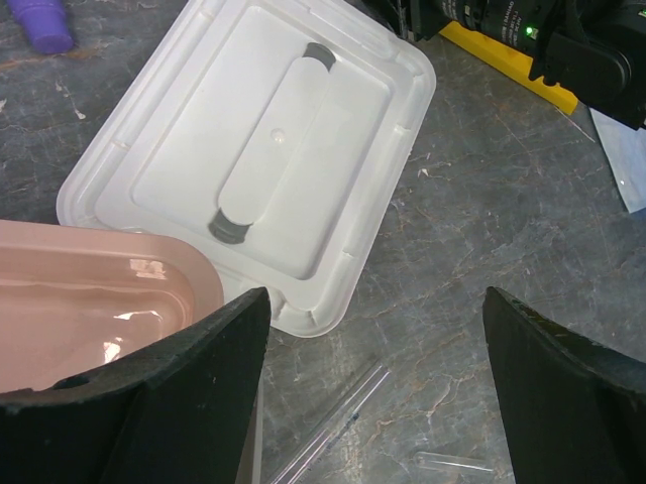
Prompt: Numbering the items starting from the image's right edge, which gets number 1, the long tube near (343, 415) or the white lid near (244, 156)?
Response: the long tube

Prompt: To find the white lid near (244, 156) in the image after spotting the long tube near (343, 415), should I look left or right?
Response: left

